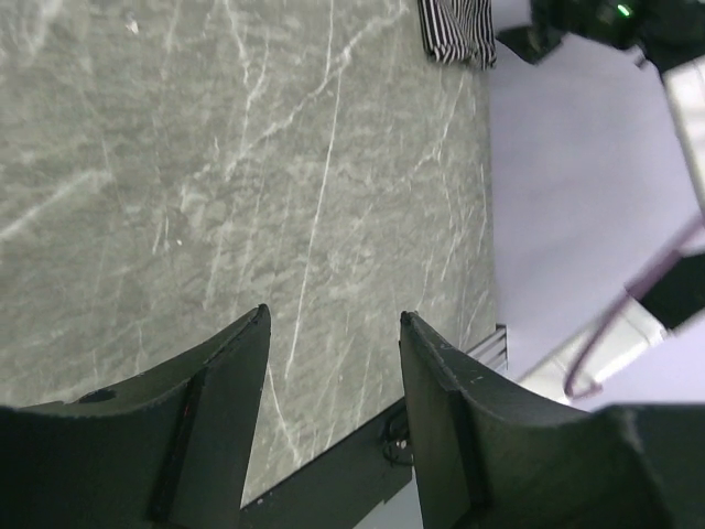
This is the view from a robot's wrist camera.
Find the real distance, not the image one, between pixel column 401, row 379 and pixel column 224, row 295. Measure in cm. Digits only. 31
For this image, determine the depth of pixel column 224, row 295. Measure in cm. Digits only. 38
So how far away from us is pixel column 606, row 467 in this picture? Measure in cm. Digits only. 4
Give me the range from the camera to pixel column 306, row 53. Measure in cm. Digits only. 43
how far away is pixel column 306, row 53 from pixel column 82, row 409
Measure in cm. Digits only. 44
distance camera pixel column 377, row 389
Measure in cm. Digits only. 55
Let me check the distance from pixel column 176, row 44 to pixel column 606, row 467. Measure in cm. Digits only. 39
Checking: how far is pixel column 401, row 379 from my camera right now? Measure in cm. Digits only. 59
